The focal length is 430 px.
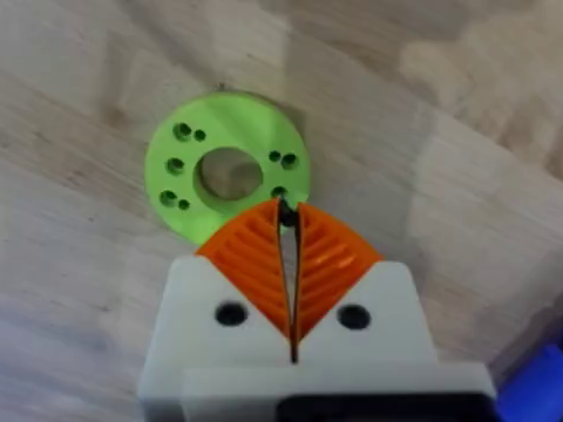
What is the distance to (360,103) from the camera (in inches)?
9.48

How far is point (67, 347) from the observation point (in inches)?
11.91

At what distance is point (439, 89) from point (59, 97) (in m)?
0.21

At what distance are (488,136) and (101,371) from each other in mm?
305

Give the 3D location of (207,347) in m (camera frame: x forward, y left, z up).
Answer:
(0.103, 0.018, -0.033)

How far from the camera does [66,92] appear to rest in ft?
0.76

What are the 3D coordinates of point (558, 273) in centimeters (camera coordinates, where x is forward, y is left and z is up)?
(29.4, -19.0, -4.3)

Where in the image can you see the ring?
(226, 176)

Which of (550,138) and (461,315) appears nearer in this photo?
(550,138)

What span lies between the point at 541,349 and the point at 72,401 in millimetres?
345

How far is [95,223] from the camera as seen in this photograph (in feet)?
0.87

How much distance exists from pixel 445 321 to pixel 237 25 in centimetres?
24.0

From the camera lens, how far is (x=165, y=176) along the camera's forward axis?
0.23 meters

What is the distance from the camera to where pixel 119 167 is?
0.821ft

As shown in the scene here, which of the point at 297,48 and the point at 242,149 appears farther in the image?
the point at 242,149

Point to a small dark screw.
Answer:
(285, 213)

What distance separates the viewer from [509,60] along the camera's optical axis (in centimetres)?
23.4

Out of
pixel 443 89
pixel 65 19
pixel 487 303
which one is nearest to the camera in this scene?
pixel 65 19

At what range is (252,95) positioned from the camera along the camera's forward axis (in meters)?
0.23
